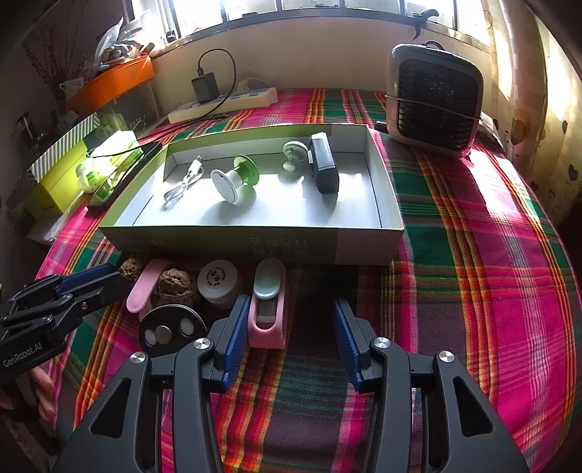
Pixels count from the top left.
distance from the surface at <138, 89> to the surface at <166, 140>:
0.28 metres
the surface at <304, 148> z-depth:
0.20 metres
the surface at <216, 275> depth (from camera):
0.13 metres
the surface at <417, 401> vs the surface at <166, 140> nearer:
the surface at <417, 401>
